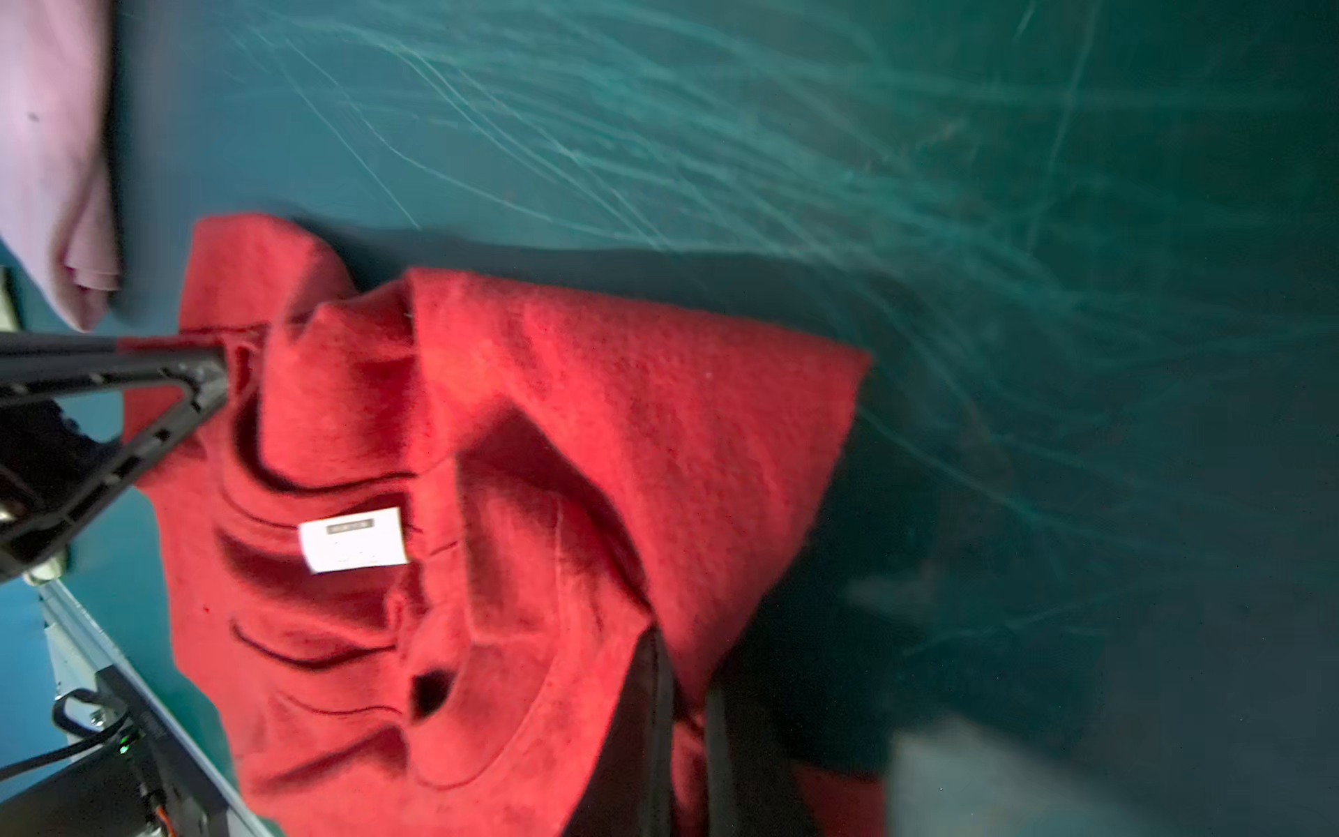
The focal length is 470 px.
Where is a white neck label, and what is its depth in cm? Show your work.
Pixel: (354, 540)
Endpoints: (348, 514), (356, 568)
Apparent size = √((356 − 348)² + (568 − 514)²) = 55 px
Real size ≈ 1.4 cm
Distance from the camera = focal length × real size / apparent size = 470 × 1.4 / 55 = 12.0 cm
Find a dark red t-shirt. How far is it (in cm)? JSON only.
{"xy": [581, 407], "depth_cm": 8.8}
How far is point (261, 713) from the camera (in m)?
0.155
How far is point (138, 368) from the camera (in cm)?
15.4
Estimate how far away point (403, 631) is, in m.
0.127
